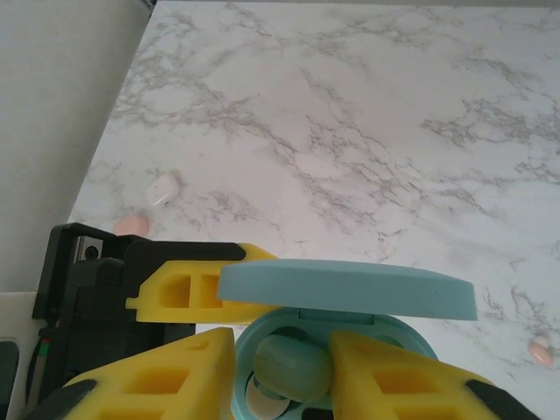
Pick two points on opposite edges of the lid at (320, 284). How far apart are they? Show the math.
True size ≈ 5.4 cm
Opposite edges: (220, 277), (473, 296)
Size in the image = √((473 - 220)² + (296 - 277)²) = 254 px
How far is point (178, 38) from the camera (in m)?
0.629
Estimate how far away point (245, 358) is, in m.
0.095
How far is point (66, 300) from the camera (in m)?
0.119
